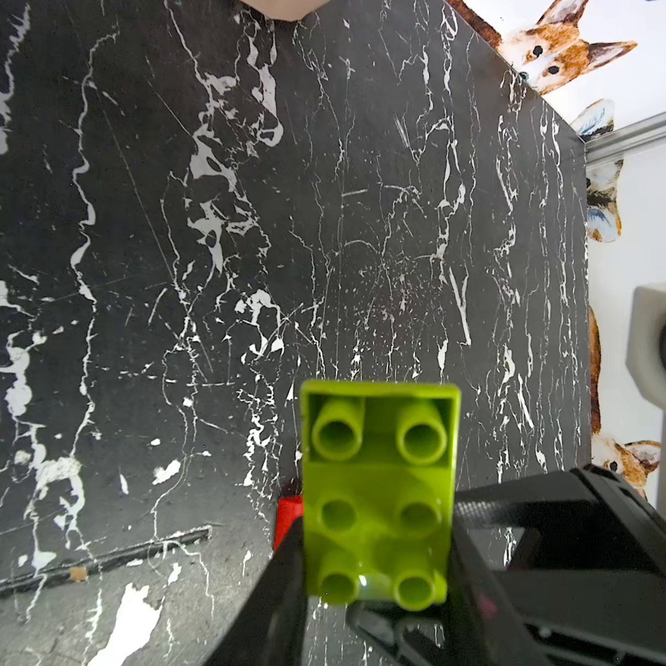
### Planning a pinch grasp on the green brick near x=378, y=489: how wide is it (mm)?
33 mm

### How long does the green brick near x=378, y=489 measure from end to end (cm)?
4.6 cm

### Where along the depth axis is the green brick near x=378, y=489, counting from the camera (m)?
0.080 m

